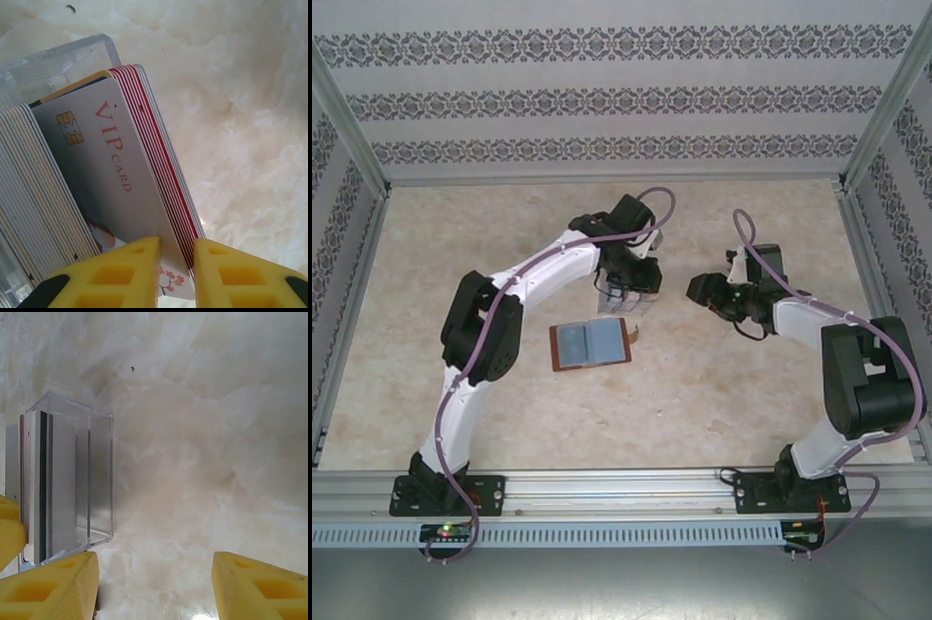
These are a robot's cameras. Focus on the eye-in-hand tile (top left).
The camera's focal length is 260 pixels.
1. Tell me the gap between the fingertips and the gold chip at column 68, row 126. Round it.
Roughly 6 centimetres.
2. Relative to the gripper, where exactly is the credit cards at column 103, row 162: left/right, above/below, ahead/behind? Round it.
Approximately 2 centimetres to the left, 3 centimetres up and 0 centimetres forward.
